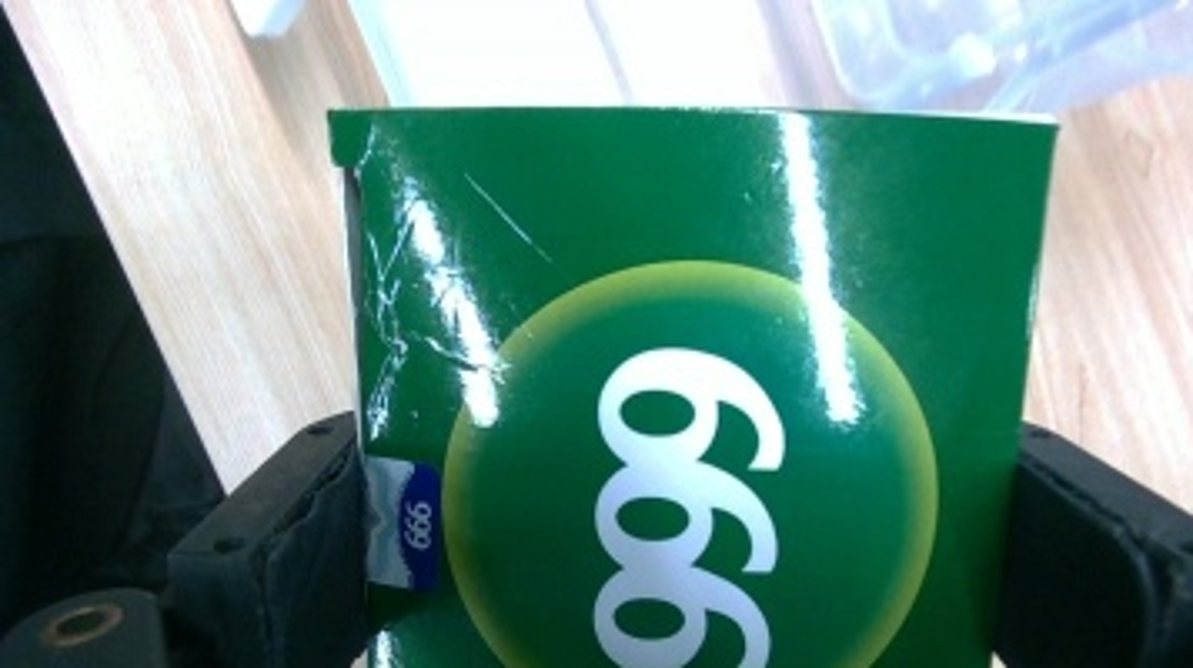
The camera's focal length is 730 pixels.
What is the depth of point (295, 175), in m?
0.29
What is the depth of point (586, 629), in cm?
8.0
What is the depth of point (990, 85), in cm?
30.8
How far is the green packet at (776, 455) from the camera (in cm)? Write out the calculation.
Actual span ≈ 7.0 cm
Edge pixels: (365, 455), (1014, 455)
Span in pixels = 1014 - 365 = 649 px
Depth = focal length × actual span / span in pixels = 730 × 7.0 / 649 = 7.9 cm
